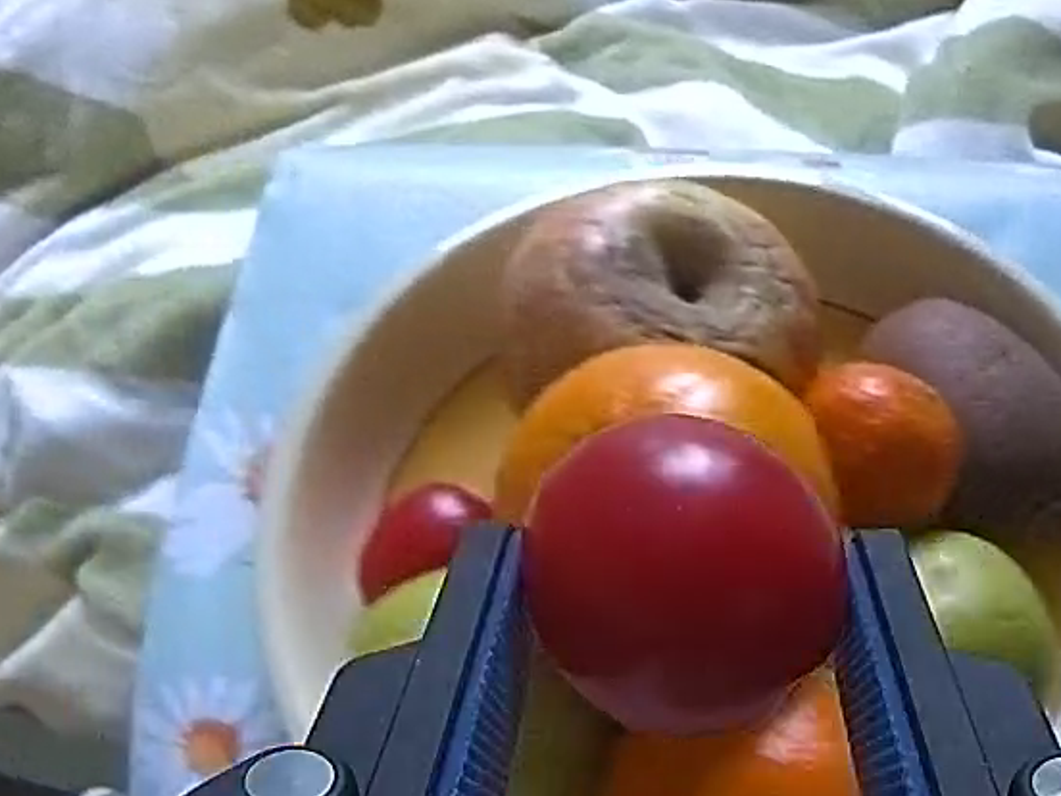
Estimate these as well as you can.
Query: Spin the picture half a turn in its own plane. Which side of the green apple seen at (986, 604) is the small red tomato seen at (677, 552) on then, right or left?
Result: right
Query: A robot ignoring depth compares the image sizes of the small red tomato seen at (677, 552) and the green apple. Would it overestimate or underestimate the true size of the small red tomato seen at (677, 552) relative to the green apple?
Result: overestimate
Query: Looking at the front of a transparency of this image, is the small red tomato seen at (677, 552) on the right or left of the green apple?
Result: left
